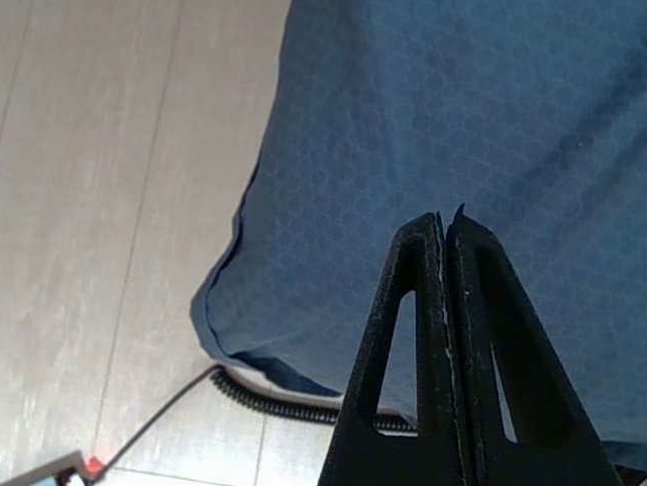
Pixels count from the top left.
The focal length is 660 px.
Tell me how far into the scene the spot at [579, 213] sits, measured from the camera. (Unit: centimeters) 24.4 centimeters from the camera.
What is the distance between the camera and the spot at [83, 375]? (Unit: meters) 0.970 meters, roughly.
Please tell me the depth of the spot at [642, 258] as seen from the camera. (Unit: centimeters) 24.5 centimeters or so.
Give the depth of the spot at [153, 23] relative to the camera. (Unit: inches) Depth: 39.7 inches.
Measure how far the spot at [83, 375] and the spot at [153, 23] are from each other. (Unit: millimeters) Close to 522 millimeters.
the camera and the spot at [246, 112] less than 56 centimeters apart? no
